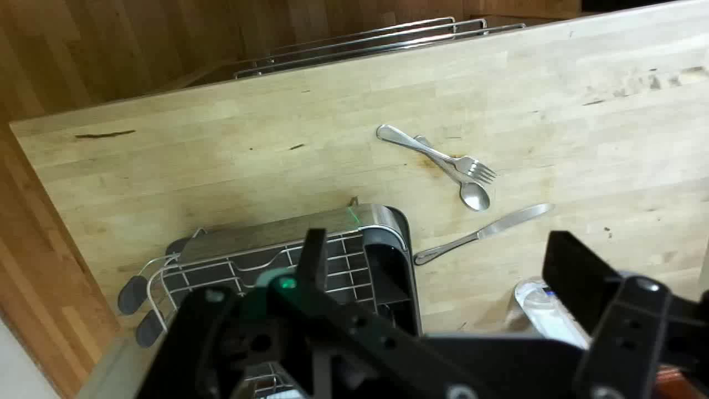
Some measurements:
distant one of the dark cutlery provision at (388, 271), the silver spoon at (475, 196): the silver spoon
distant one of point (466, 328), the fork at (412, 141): point (466, 328)
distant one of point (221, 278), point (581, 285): point (221, 278)
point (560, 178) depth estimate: 64.9 cm
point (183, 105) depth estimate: 55.6 cm
